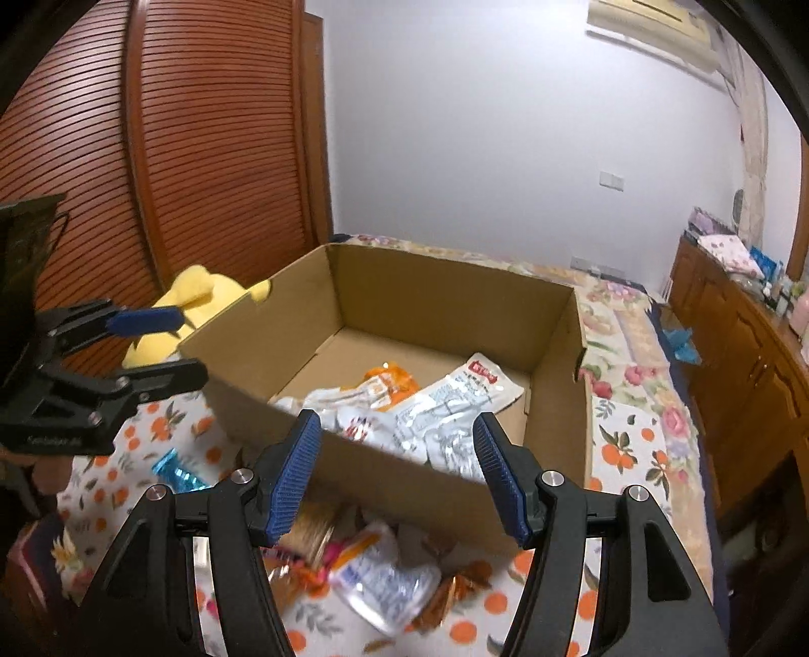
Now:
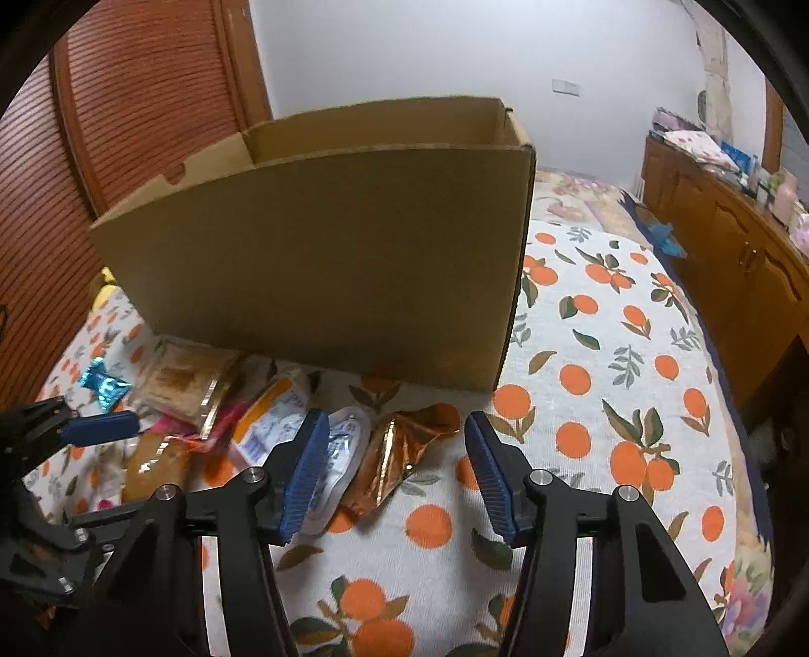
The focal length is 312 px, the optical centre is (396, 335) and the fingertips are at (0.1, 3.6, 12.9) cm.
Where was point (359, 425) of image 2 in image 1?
[432, 576]
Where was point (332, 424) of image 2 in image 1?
[414, 574]
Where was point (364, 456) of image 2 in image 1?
[433, 595]
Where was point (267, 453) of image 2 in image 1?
[363, 585]
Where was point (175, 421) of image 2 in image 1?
[289, 553]
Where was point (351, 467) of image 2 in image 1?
[423, 599]
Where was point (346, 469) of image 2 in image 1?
[420, 600]
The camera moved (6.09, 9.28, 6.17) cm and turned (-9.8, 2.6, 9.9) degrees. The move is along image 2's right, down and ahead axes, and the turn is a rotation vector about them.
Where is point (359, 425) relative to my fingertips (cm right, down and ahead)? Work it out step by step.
Match in image 1: (432, 576)
Lens distortion: too large to triangulate
Estimated depth ~ 13.6 cm
Right of the camera ~ -1.6 cm
Down from the camera ~ 4.1 cm
From the fingertips = (right, down, depth) - fingertips = (-1.6, 4.1, 13.6) - (0.1, 3.6, 12.9) = (-1.7, 0.5, 0.7) cm
Between the fingers? maybe
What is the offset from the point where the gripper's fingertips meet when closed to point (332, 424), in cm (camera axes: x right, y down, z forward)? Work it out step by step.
Match in image 1: (414, 574)
Lens distortion: too large to triangulate
Estimated depth ~ 13.8 cm
Right of the camera ~ -2.9 cm
Down from the camera ~ 4.1 cm
From the fingertips = (right, down, depth) - fingertips = (-2.9, 4.1, 13.8) - (0.1, 3.6, 12.9) = (-3.0, 0.5, 0.9) cm
Between the fingers? maybe
